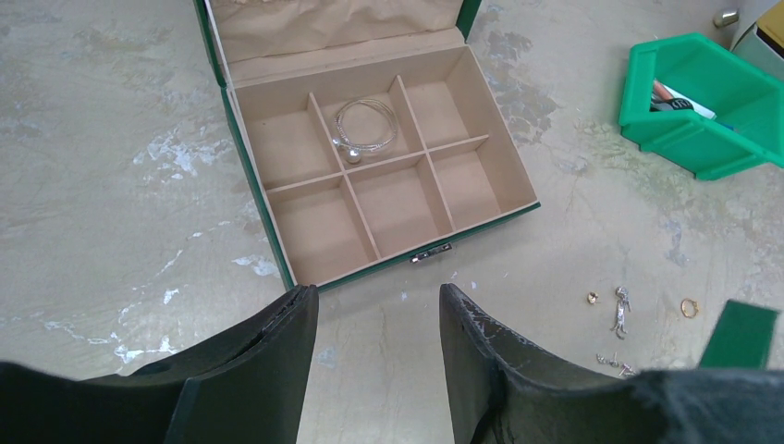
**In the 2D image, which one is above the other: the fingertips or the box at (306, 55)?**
The box at (306, 55).

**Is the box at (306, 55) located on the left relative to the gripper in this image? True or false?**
True.

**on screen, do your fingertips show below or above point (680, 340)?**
Above.

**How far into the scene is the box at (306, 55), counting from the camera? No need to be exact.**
32 cm.

